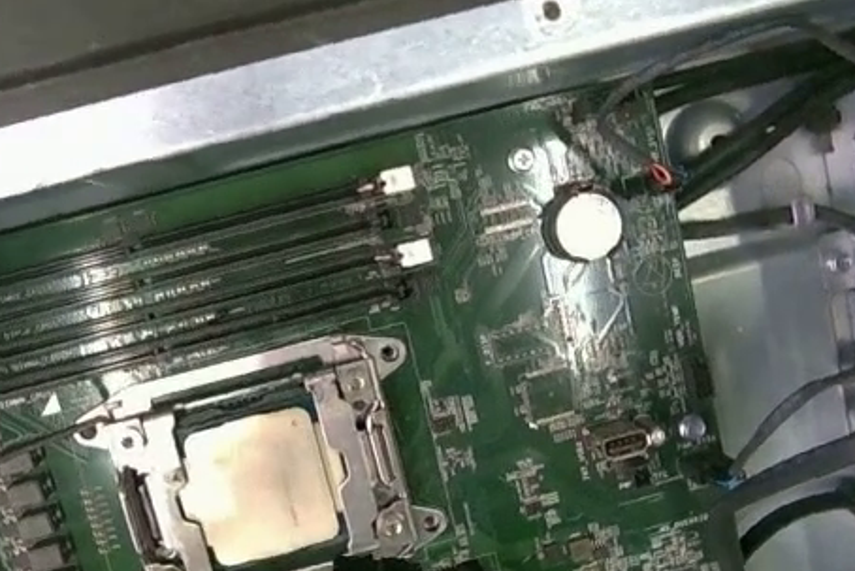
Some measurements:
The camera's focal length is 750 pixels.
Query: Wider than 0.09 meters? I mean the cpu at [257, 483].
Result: no
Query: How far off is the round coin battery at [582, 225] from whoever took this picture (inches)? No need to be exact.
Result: It's about 9 inches away.
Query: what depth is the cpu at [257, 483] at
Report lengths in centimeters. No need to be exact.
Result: Estimated at 22 centimeters.
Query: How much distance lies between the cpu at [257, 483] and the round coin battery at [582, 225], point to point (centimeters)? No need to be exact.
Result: Approximately 13 centimeters.
